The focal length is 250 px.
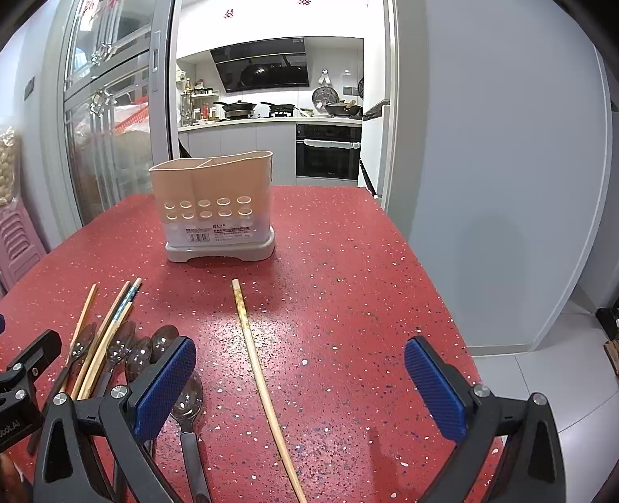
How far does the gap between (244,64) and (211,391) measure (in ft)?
9.115

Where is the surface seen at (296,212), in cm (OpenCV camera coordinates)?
(-2.5, -7.5, 47.2)

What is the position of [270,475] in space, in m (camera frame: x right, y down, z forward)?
(-0.022, 0.133, 0.101)

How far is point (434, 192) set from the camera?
519 mm

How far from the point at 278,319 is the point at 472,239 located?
1.894 ft

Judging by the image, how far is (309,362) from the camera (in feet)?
0.602

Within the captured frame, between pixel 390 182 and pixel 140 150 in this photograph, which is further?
pixel 140 150

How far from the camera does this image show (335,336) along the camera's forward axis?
0.209 m

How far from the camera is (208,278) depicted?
0.913ft

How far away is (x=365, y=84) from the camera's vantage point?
1112 millimetres

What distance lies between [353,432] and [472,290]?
2.260ft

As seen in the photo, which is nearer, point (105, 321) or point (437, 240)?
point (105, 321)

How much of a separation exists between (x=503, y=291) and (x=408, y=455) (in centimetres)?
76.2

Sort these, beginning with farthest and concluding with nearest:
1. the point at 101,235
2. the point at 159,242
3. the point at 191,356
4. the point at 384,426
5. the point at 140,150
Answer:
the point at 140,150, the point at 101,235, the point at 159,242, the point at 384,426, the point at 191,356

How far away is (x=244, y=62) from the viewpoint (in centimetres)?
193.3

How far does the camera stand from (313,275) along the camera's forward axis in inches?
11.44

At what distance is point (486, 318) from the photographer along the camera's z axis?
677 mm

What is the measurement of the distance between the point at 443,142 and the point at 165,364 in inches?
23.60

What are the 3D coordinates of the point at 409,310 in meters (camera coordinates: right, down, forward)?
(0.105, 0.060, 0.237)

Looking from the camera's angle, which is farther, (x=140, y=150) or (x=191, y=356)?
(x=140, y=150)

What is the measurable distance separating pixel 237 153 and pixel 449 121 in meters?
1.894

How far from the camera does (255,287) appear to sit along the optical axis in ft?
0.874

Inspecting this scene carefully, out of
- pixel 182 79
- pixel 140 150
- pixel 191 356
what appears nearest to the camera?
pixel 191 356
